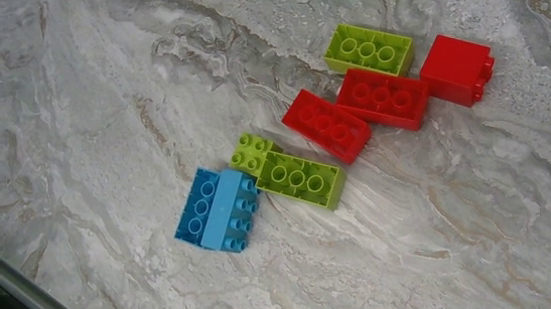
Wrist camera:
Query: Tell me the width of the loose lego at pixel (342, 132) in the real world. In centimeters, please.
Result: 3.4 cm
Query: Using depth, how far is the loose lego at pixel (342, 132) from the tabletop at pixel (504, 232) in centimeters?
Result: 13.6 cm
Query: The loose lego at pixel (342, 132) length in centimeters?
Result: 6.7 cm
